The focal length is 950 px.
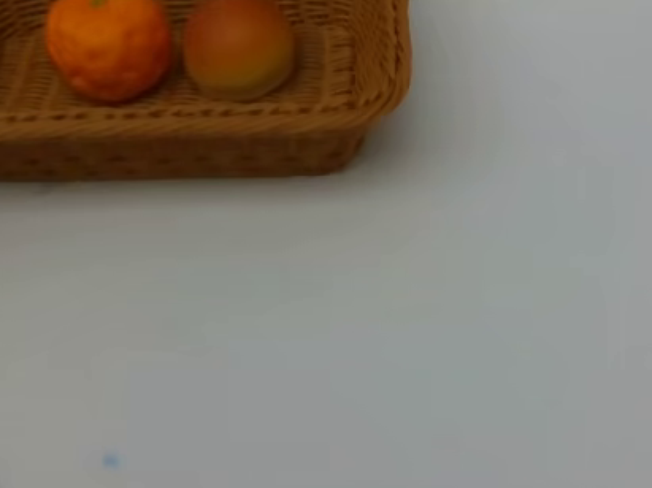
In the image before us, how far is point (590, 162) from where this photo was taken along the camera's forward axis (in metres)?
0.555

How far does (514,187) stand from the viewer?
1.788 feet

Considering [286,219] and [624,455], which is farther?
[286,219]

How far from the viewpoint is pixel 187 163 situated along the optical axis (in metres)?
0.549

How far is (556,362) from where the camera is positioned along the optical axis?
0.461m

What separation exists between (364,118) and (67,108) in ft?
0.706

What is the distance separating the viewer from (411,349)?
47.1 centimetres

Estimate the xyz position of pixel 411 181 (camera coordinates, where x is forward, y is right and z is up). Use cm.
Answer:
(55.5, 5.0, 3.6)

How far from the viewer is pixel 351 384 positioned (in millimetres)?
459

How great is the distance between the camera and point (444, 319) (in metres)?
0.483

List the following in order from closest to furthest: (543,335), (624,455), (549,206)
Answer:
(624,455)
(543,335)
(549,206)

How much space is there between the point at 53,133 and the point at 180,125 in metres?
0.066

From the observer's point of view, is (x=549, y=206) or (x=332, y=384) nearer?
(x=332, y=384)

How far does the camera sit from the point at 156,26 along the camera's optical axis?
58.2 cm

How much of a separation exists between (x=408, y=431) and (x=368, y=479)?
3.0cm

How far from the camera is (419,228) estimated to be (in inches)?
20.78

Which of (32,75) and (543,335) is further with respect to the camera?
(32,75)

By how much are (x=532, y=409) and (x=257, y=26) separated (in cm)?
27.8

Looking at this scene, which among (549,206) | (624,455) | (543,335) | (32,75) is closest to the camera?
(624,455)

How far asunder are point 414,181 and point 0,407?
25.5cm

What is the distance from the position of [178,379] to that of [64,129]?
144 millimetres

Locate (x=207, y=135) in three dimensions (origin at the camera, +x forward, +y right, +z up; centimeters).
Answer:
(50.0, -6.2, 5.7)

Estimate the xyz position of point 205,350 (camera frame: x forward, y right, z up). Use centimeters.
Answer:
(47.9, -6.1, -5.4)
